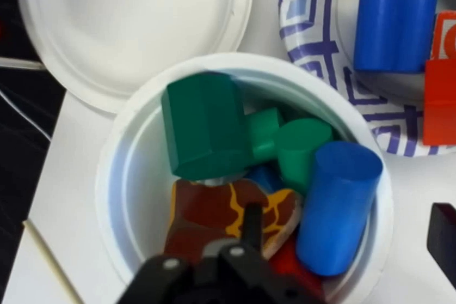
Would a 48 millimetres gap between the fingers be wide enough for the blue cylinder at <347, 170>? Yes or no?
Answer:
Yes.
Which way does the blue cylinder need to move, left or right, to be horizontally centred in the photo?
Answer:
Left.
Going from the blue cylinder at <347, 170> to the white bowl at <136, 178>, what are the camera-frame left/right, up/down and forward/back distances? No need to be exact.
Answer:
109 millimetres to the left, 3 millimetres down and 62 millimetres forward.
